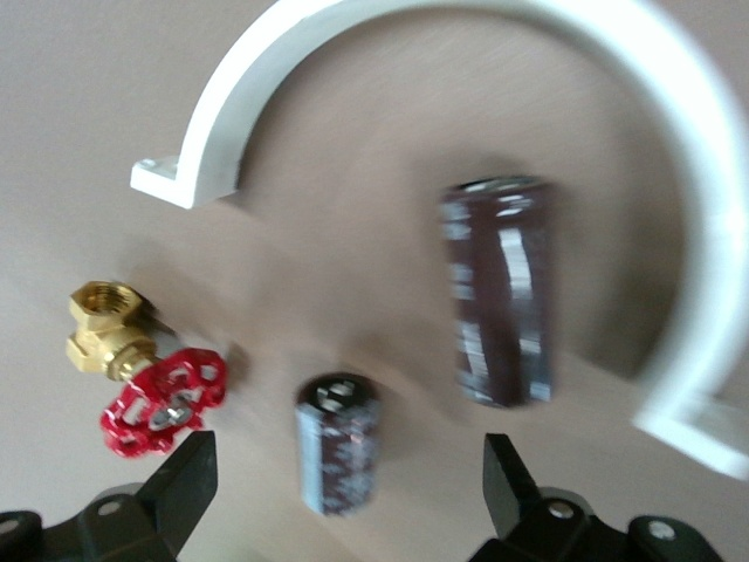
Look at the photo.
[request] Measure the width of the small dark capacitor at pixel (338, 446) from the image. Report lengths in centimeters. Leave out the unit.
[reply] 3.0
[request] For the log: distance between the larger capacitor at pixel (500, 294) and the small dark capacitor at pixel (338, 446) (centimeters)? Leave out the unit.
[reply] 8.1
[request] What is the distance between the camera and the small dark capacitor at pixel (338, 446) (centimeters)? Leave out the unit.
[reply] 15.9
